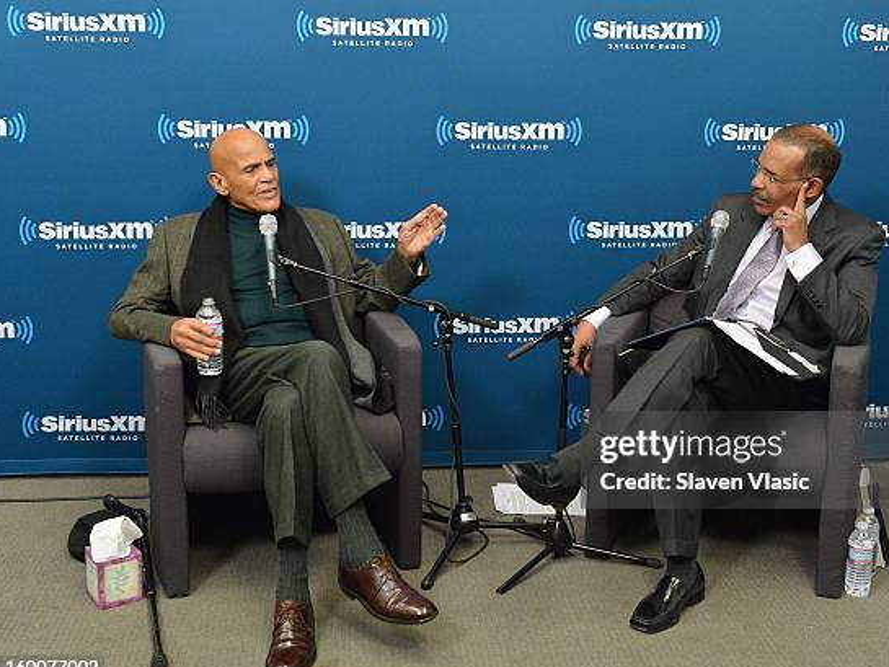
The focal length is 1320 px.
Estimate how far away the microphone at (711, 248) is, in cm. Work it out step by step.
Edge pixels: (727, 211), (703, 281)
Real size parallel to the image plane ≈ 19.3 cm
Apparent size = √((727 - 703)² + (281 - 211)²) = 74 px
Distance from the camera = focal length · real size / apparent size = 1320 · 19.3 / 74 = 344.3 cm
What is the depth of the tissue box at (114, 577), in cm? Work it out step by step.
Edge pixels: (133, 546), (133, 602)
Real size parallel to the image plane ≈ 14.2 cm
Apparent size = 602 - 546 = 56 px
Distance from the camera = focal length · real size / apparent size = 1320 · 14.2 / 56 = 334.7 cm
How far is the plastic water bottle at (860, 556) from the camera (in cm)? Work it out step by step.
Edge pixels: (865, 515), (858, 597)
Real size parallel to the image plane ≈ 21.6 cm
Apparent size = √((865 - 858)² + (597 - 515)²) = 82 px
Distance from the camera = focal length · real size / apparent size = 1320 · 21.6 / 82 = 347.7 cm
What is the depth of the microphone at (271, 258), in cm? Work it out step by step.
Edge pixels: (273, 214), (274, 303)
Real size parallel to the image plane ≈ 21.8 cm
Apparent size = √((274 - 273)² + (303 - 214)²) = 89 px
Distance from the camera = focal length · real size / apparent size = 1320 · 21.8 / 89 = 323.3 cm
